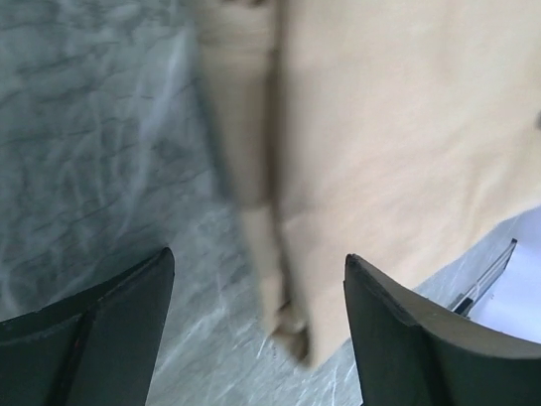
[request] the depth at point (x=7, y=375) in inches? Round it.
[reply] 2 in from the camera.
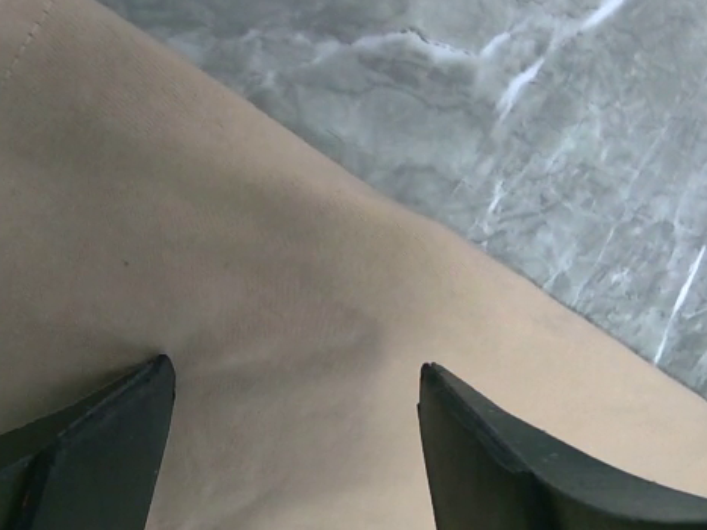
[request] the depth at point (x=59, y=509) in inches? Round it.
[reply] 3 in from the camera.
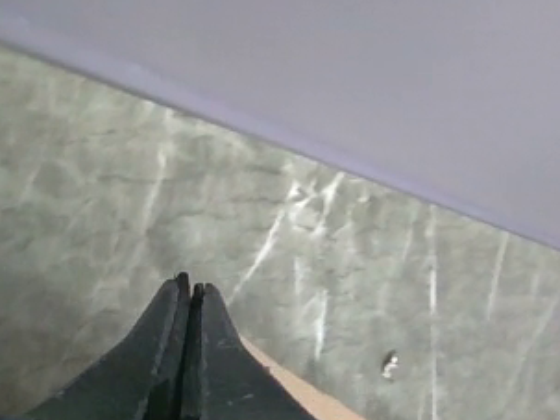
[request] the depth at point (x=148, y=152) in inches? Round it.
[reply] 10 in from the camera.
